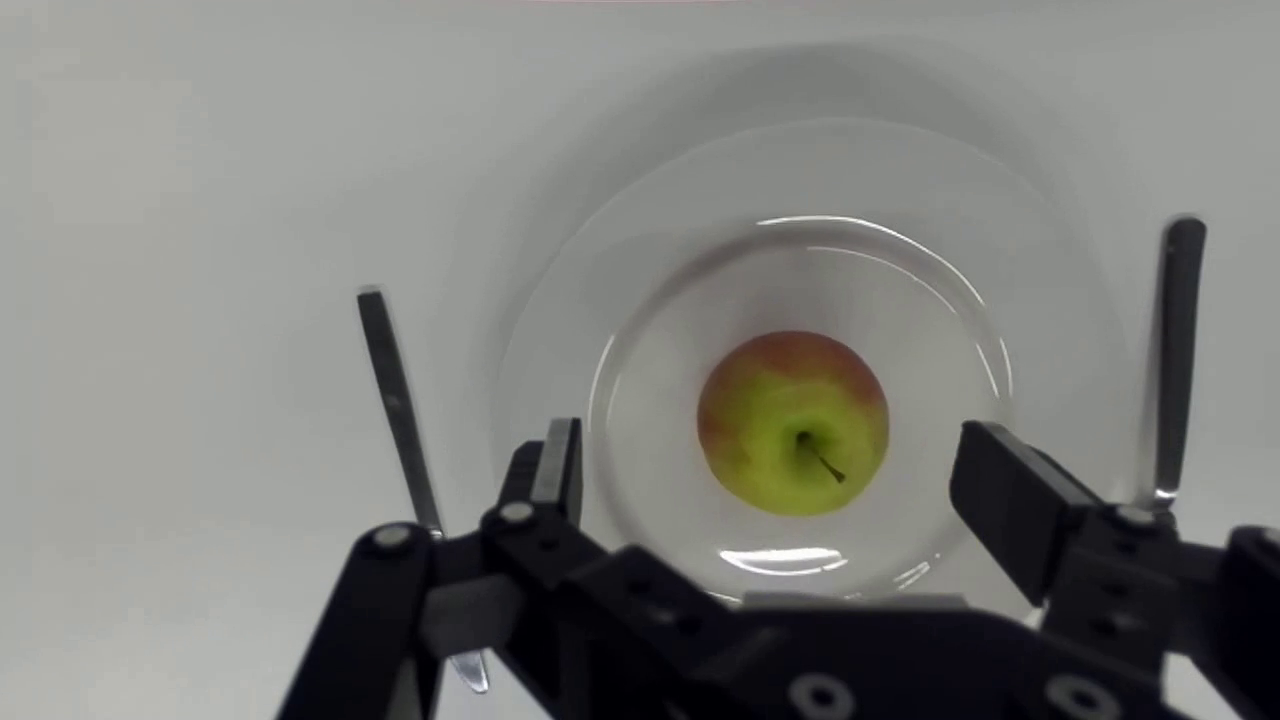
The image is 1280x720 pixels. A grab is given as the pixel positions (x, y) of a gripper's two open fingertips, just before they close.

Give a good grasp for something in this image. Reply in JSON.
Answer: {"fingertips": [[682, 471], [887, 345]]}

